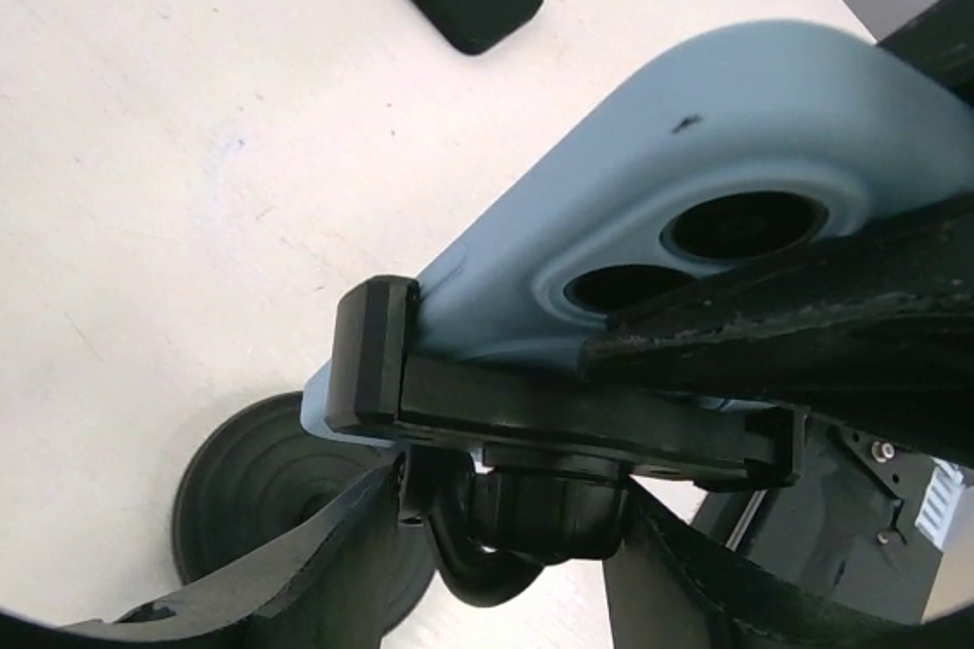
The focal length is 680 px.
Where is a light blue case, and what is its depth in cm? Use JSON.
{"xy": [803, 109], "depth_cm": 5.7}
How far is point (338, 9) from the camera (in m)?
0.35
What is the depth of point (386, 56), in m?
0.35
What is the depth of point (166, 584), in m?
0.26
